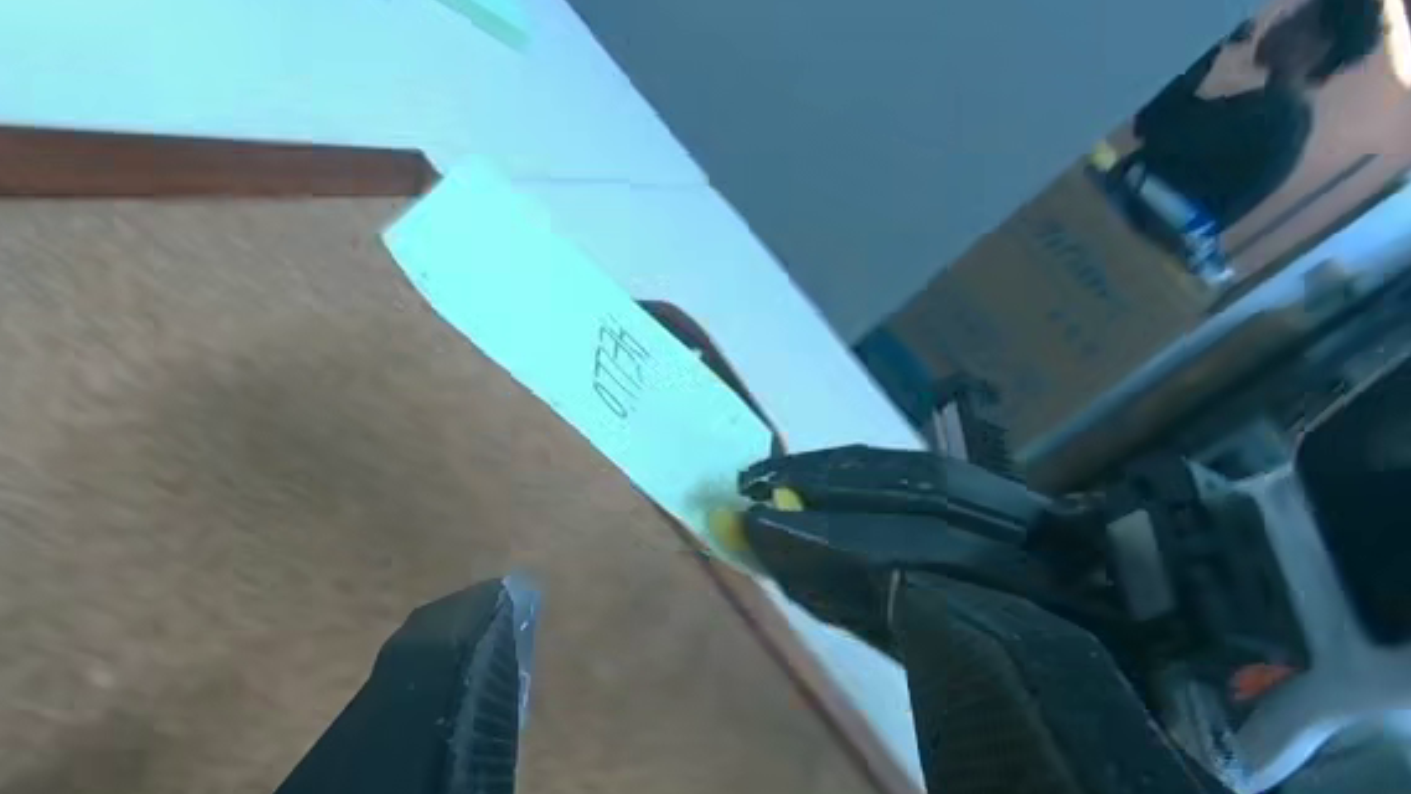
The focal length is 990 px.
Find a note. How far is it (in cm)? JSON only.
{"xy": [559, 338], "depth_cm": 16.3}
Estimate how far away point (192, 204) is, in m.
0.238
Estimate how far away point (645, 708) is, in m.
0.252
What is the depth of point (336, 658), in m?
0.192
